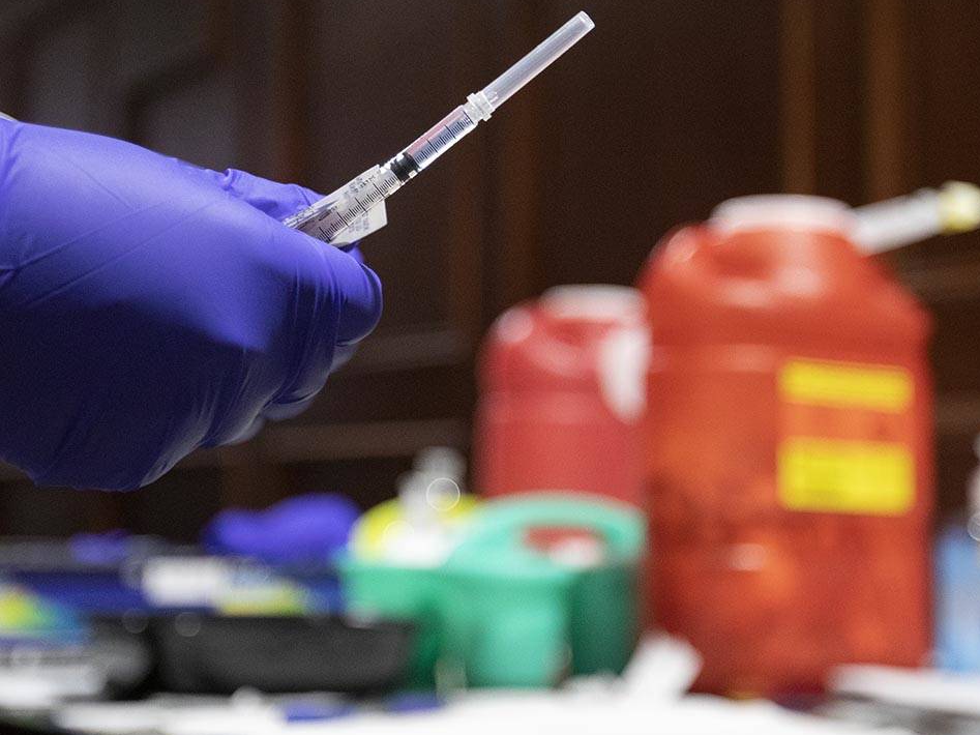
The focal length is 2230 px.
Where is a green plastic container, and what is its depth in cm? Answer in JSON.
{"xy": [515, 595], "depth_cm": 140.4}
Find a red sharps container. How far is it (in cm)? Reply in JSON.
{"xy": [787, 449], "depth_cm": 137.2}
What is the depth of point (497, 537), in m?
1.451
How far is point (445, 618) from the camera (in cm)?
141.1
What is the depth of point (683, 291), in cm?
140.3
